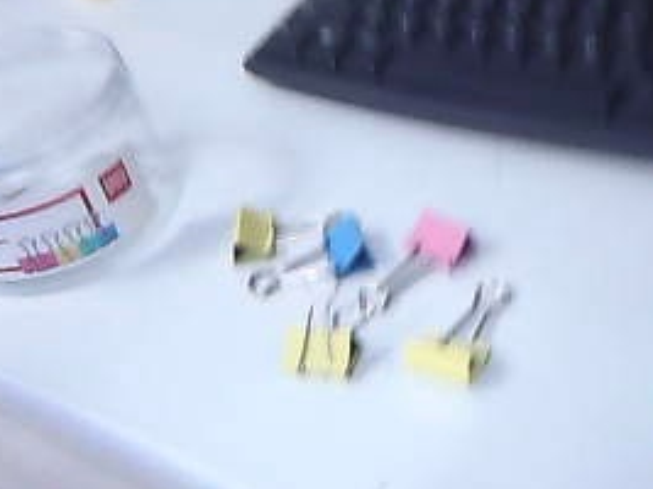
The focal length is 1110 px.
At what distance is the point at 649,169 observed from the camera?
0.430 m

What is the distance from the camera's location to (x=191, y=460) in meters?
0.370

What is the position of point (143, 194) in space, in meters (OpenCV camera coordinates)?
(-0.075, -0.020, 0.469)

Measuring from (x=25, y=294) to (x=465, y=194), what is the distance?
18.4cm

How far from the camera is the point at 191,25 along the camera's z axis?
624 millimetres

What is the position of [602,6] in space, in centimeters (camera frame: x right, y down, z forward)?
(12.1, -10.4, 48.1)

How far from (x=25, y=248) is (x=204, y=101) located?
14.0cm

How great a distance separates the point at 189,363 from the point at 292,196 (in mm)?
99

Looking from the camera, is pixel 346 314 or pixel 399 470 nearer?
pixel 399 470

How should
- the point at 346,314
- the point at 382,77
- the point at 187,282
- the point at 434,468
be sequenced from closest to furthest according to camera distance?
the point at 434,468 < the point at 346,314 < the point at 187,282 < the point at 382,77

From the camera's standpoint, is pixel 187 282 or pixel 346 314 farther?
pixel 187 282

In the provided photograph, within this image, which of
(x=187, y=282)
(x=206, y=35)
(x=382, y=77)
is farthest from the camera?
(x=206, y=35)

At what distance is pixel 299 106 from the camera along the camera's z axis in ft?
1.748

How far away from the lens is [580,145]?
1.444ft

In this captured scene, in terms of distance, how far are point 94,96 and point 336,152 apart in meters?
0.107

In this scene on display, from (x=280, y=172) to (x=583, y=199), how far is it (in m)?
0.137

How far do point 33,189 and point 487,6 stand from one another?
0.217 metres

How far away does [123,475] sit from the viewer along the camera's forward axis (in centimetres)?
44.9

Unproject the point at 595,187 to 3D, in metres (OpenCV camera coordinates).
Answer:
(0.106, -0.023, 0.430)

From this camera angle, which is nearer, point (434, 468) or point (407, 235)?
point (434, 468)

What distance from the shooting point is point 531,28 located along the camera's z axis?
19.17 inches

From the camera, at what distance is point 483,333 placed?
38.3cm

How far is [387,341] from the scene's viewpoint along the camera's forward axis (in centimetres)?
39.3
